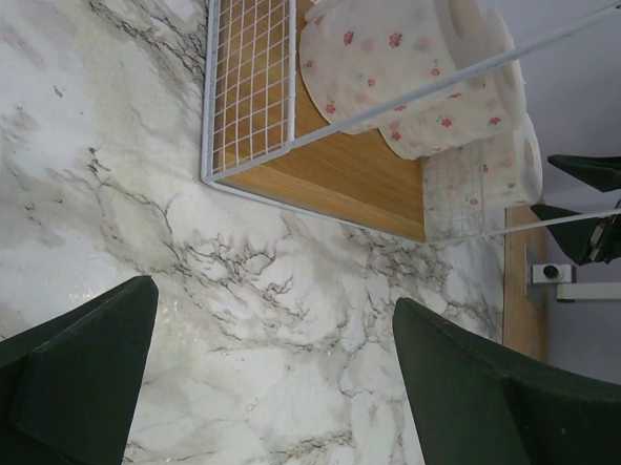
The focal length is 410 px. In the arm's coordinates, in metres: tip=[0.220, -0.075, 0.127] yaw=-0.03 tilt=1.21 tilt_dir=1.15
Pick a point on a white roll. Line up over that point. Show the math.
White roll: at (367, 51)
Going straight down, the gripper lands at: (126, 315)
Error right in the picture ≈ 0.131 m
Error up in the picture ≈ 0.193 m
Picture right, in the arm's axes = (cos(yaw), sin(yaw)) = (cos(-0.03), sin(-0.03)) = (1.000, -0.030)
Picture up, in the arm's axes = (-sin(yaw), cos(yaw)) = (0.030, 1.000)
Move = error right × picture right + error up × picture up = 0.131 × (1.000, -0.030) + 0.193 × (0.030, 1.000) = (0.137, 0.189) m
New position = tip + move = (0.220, -0.075) + (0.137, 0.189) = (0.357, 0.114) m
Distance to move = √(0.137² + 0.189²) = 0.233 m
Lined up before moving (within 0.02 m)? 0.233 ≥ 0.02, so no
